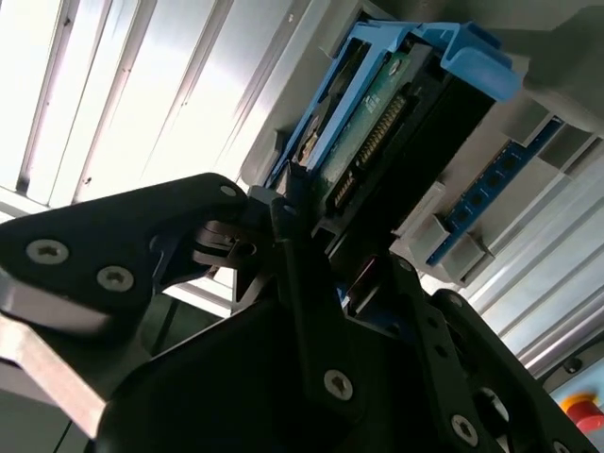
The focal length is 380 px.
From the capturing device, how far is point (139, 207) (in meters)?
0.087

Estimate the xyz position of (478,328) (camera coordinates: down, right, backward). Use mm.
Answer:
(31, 53, -109)

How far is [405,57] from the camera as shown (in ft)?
0.386

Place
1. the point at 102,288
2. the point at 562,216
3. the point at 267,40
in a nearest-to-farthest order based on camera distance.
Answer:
the point at 102,288
the point at 267,40
the point at 562,216

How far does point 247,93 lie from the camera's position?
0.839ft

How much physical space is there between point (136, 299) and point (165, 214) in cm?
2.8

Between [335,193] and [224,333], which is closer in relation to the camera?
[224,333]

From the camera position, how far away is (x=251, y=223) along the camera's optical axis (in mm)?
109

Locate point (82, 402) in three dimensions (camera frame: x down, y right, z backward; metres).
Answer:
(0.029, -0.035, -0.059)

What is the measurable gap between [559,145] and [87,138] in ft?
1.106

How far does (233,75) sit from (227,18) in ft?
0.112

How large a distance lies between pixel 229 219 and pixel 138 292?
41mm

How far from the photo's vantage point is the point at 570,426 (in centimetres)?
8.7

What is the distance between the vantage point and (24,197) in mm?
290

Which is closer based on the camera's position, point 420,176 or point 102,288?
point 102,288

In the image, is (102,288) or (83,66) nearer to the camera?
(102,288)

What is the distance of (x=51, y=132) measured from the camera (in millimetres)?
268

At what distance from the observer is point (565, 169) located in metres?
0.253

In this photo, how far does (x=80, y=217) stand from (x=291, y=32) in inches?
8.08

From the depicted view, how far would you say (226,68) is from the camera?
0.812 feet

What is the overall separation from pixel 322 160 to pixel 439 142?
5.5 cm

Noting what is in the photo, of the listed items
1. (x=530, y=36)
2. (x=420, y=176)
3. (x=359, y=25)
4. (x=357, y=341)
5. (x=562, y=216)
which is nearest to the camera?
(x=357, y=341)

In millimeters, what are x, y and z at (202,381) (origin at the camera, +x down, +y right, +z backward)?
(26, -16, -62)
